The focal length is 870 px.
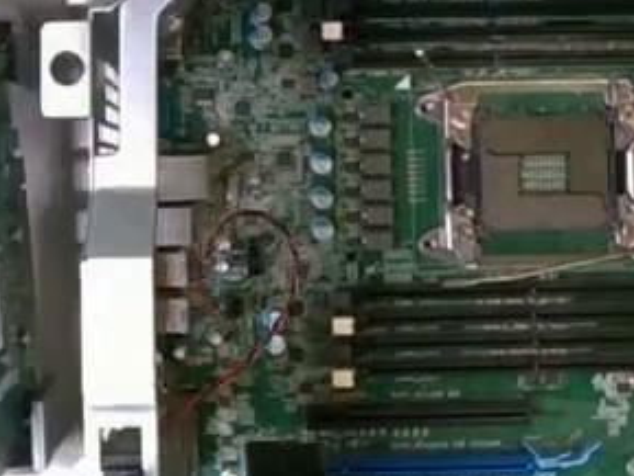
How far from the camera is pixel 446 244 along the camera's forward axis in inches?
14.19

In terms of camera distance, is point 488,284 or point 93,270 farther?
point 488,284

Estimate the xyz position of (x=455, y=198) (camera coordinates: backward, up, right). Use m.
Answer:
(-0.361, 0.017, 0.056)

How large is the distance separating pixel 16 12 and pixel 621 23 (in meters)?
0.254

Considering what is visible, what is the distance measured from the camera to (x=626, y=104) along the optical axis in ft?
1.195

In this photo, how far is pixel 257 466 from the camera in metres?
0.142

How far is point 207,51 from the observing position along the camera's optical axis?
348mm

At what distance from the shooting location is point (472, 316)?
1.200ft

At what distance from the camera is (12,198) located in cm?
31.7

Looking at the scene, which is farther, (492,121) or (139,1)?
(492,121)

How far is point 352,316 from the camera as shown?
1.139 feet

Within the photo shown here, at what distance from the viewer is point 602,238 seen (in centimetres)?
37.0

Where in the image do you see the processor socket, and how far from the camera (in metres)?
(538, 174), 0.365 metres

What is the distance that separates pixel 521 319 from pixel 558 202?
50mm

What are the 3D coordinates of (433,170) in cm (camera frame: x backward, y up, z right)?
(-36.2, 2.8, 4.7)

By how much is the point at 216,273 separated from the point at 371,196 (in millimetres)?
70

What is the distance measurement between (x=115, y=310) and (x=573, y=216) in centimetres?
22.7
